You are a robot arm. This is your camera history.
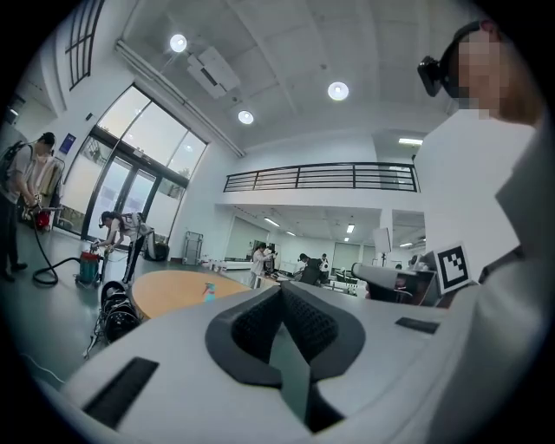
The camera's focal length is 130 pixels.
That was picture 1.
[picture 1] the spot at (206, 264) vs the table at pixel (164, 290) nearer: the table at pixel (164, 290)
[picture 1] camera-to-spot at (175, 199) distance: 3.41 meters
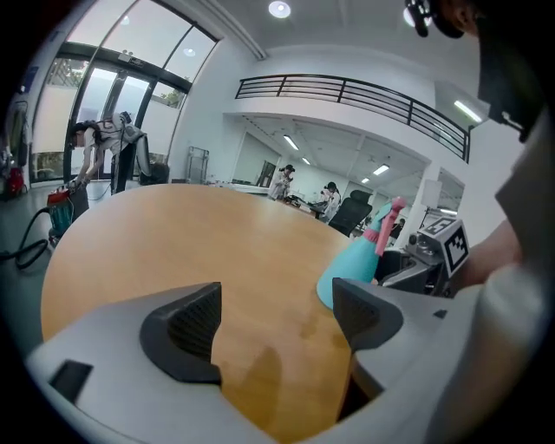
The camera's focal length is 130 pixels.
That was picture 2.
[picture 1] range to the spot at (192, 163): 3.69 meters
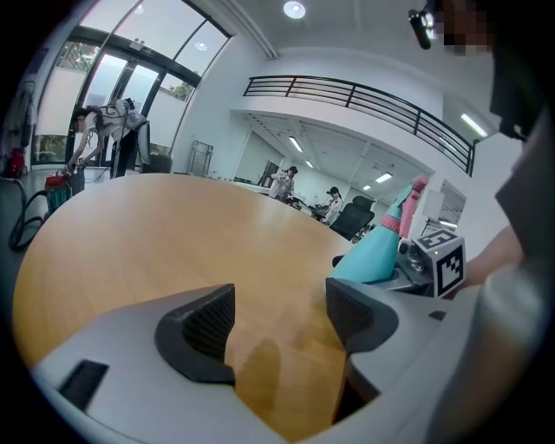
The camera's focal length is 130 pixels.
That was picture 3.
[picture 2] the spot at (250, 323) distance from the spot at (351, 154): 4.45 meters
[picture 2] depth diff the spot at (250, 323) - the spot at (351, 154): -3.24 meters
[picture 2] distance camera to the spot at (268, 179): 6.50 meters
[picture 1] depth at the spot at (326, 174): 3.09 meters
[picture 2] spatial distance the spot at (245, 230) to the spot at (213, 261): 0.15 meters
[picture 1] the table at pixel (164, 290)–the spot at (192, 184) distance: 3.95 meters
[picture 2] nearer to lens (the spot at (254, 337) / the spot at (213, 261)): the spot at (254, 337)
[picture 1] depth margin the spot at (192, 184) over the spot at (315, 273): 1.94 meters
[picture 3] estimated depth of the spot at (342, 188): 5.32 meters
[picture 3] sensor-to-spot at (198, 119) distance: 2.42 meters
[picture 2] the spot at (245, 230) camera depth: 0.34 meters
